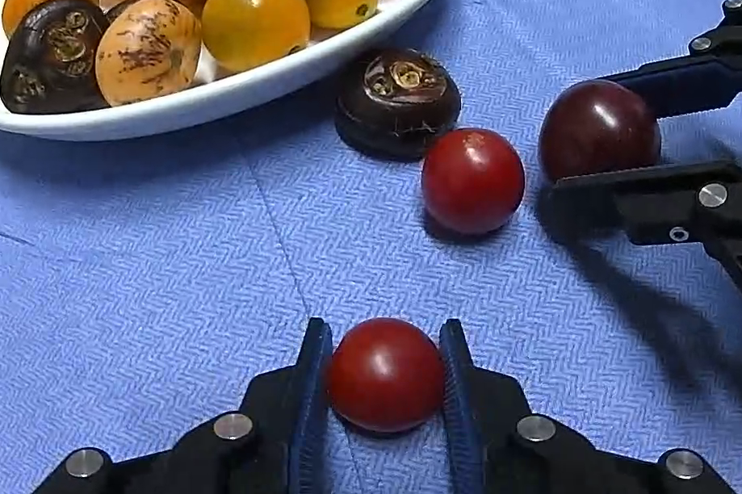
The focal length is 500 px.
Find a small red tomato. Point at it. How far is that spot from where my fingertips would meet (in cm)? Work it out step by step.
Where the fingertips would meet: at (384, 337), depth ≈ 13.1 cm
Small red tomato: at (471, 181), depth ≈ 13.1 cm
Forward = object depth − fingertip depth = 13.1 − 13.1 = 0.0 cm
Right of the fingertips ≈ 2.3 cm
Down from the fingertips ≈ -4.2 cm
Total distance = √(forward² + right² + down²) = √(0.0² + 2.3² + (-4.2)²) = 4.8 cm
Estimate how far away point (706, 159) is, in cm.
16.8
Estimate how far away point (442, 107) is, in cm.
15.6
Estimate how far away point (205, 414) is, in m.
0.117
